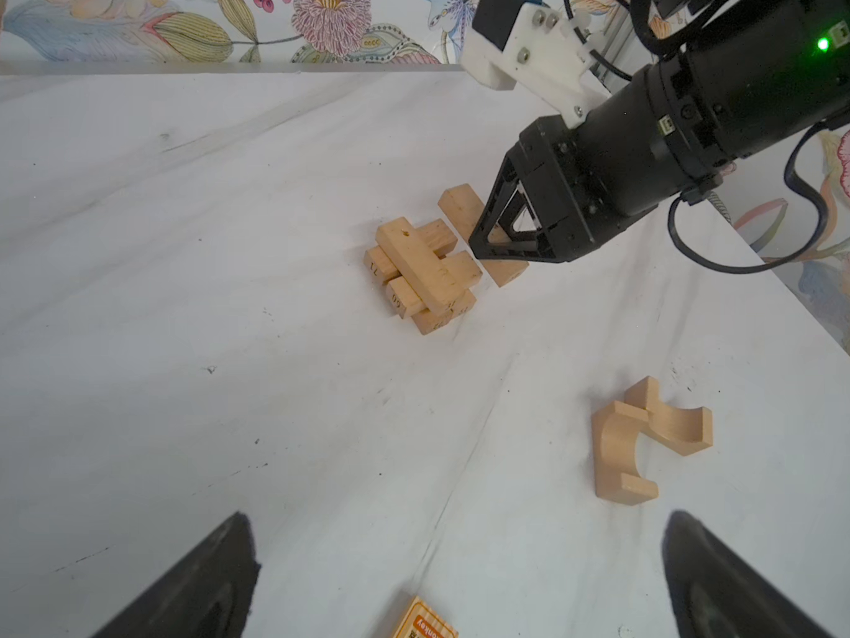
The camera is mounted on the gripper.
> Wedging a spacer between the bare block near (680, 428) and the plain wood block near (427, 319), should it be placed just right or left of the bare block near (680, 428) in the image? Return JSON.
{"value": "left"}
> To pan the camera from the bare block near (680, 428) toward the plain wood block near (427, 319), which way should it turn, right or left? Return JSON.
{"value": "left"}
